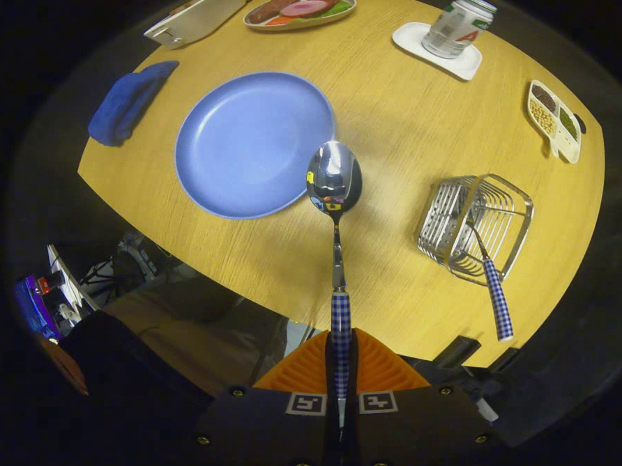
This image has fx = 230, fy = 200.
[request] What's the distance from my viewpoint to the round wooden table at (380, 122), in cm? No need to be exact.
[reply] approx. 23 centimeters
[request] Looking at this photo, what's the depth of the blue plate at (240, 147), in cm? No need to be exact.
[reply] approx. 26 centimeters
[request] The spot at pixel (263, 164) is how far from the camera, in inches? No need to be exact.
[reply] approx. 10 inches
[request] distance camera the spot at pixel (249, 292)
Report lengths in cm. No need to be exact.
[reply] approx. 30 centimeters
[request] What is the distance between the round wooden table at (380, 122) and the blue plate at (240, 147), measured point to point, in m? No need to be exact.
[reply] approx. 0.17 meters
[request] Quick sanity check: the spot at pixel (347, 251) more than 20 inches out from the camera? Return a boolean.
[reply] false
